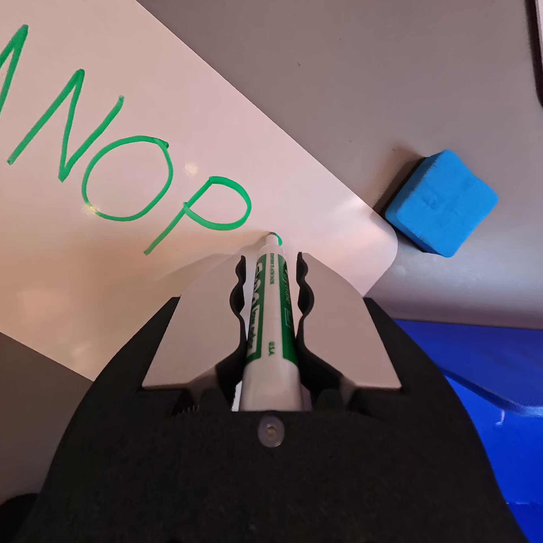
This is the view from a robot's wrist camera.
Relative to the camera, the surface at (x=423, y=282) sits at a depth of 0.174 metres.
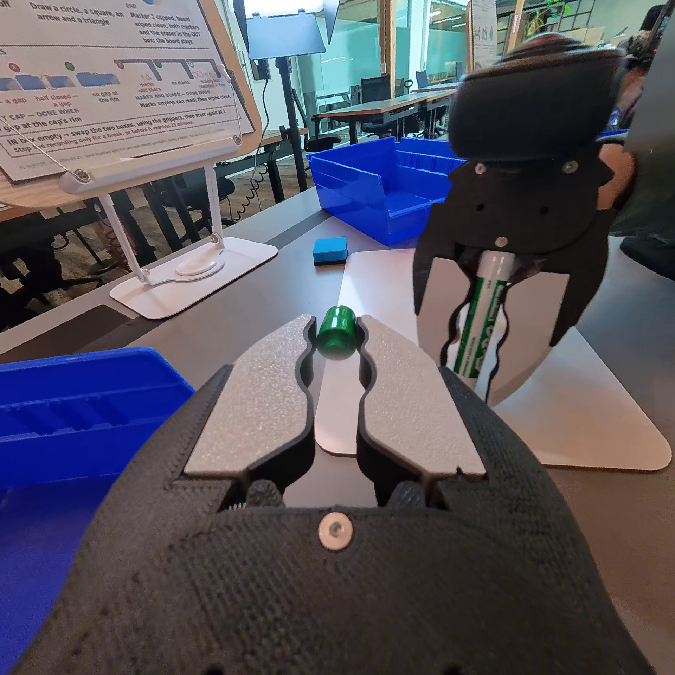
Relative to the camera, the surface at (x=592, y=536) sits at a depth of 0.150 metres.
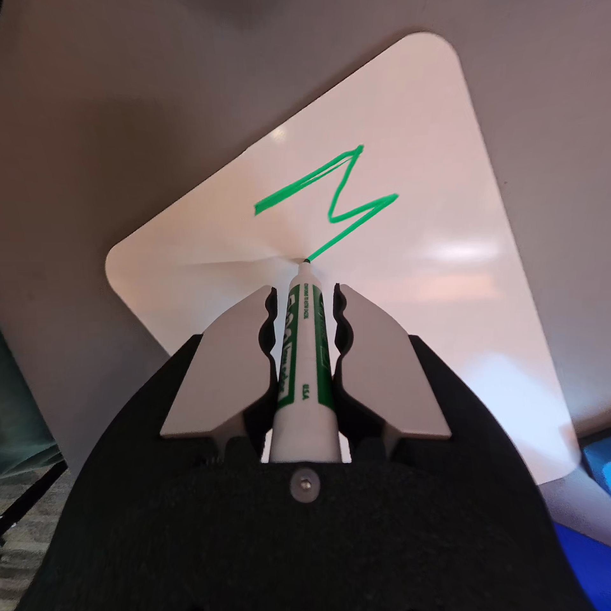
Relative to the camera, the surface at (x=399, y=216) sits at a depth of 0.148 metres.
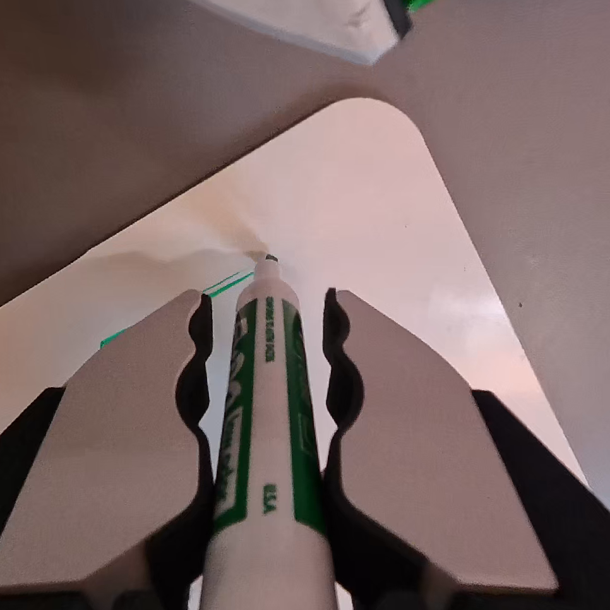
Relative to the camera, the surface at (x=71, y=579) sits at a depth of 0.059 metres.
